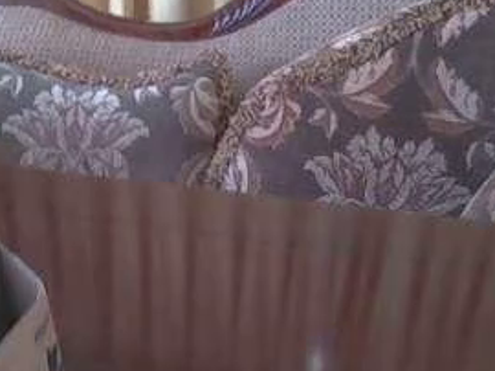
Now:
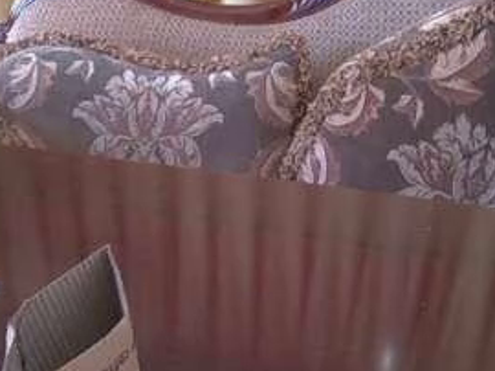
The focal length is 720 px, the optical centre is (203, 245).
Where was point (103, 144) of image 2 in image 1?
[33, 156]
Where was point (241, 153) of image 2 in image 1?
[167, 165]
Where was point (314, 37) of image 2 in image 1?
[235, 54]
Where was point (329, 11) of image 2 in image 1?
[249, 30]
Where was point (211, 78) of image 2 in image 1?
[137, 92]
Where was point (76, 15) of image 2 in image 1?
[3, 31]
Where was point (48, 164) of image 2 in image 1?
out of view
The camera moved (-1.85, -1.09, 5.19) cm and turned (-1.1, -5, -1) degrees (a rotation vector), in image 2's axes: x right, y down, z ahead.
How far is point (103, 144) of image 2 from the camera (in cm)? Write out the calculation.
In image 1: (33, 156)
Lens distortion: small
With the camera's turn undone = (33, 156) rotated by (1.1, 5, 1) degrees = (99, 141)
Parallax in x = 99 - 103 = -4 px, too small to triangulate
Estimated depth ≈ 149.5 cm
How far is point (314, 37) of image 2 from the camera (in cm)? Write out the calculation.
In image 1: (235, 54)
Lens distortion: small
With the camera's turn undone = (235, 54) rotated by (1.1, 5, 1) degrees = (302, 39)
Parallax in x = 302 - 314 = -12 px
Pixels from centre = 302 - 203 = 99 px
Depth = (focal length * move right - pixels from centre * move ahead) / parallax = (720 * (-1.85) - 99 * 5.19) / (-12) = (-1332 - 513.81) / (-12) = -1845.81 / (-12) = 153.8 cm
